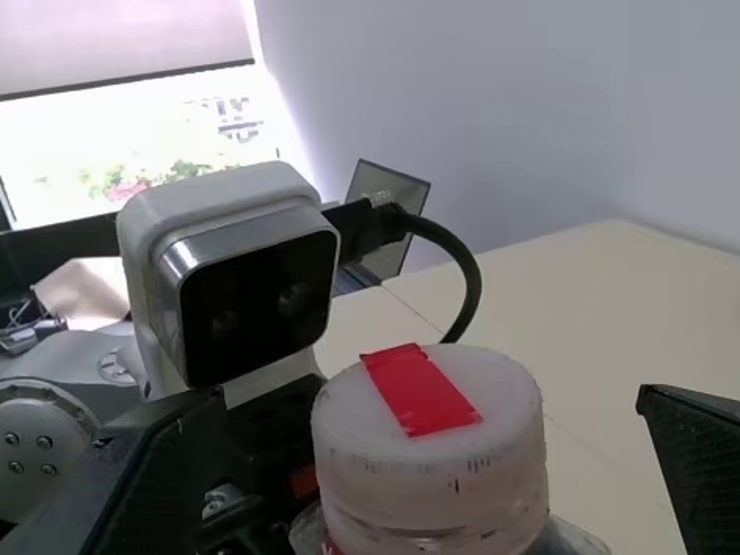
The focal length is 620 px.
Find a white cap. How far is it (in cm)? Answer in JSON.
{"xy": [438, 505], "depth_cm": 9.1}
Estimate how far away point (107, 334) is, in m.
0.232
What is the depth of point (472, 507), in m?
0.092
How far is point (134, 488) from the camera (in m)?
0.069
